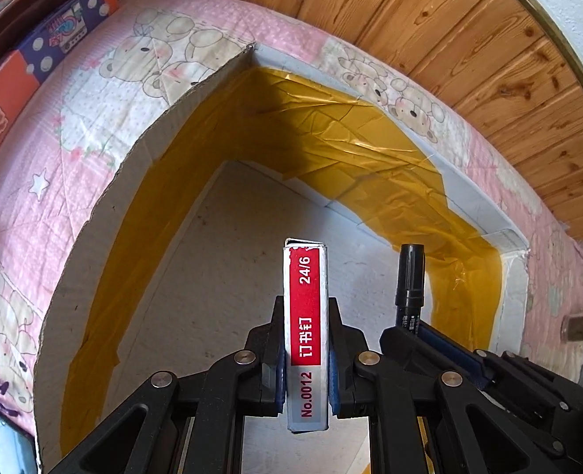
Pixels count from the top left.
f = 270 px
1. Let me know the depth of the spot at column 240, row 166. In centimeters, please. No need to be exact. Number only.
21
2. Less than 5 centimeters between the lens and the spot at column 359, row 380? Reply YES or NO.
NO
3. I'd like the distance from the camera to the spot at column 137, row 207. In centimeters, please. No need to be exact. Number only.
11
4. Measured from the camera, is the spot at column 508, row 322 farther than the spot at column 314, row 232? Reply YES or NO.
NO
5. From this vantage point, how far off is the spot at column 295, row 298? In centimeters, please. No need to be exact. Number only.
8
6. From where this photo was taken, how far away is the spot at column 291, row 78? In centimeters, please. No need to be exact. Number only.
12
